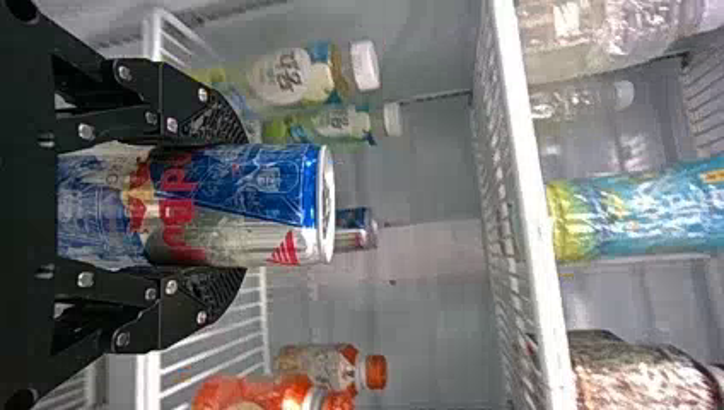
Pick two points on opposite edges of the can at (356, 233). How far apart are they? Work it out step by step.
Physical span ≈ 4.8 cm
Opposite edges: (356, 209), (356, 250)
Apparent span = 250 − 209 = 41 px
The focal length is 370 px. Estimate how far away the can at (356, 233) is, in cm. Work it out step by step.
Distance from the camera = focal length × physical span ÷ apparent span = 370 × 4.8 ÷ 41 = 43.3 cm
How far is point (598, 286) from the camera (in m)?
0.52
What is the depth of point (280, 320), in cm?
51.7
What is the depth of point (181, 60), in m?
0.36
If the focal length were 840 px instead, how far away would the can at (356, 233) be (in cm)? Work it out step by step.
Distance from the camera = focal length × physical span ÷ apparent span = 840 × 4.8 ÷ 41 = 98.3 cm
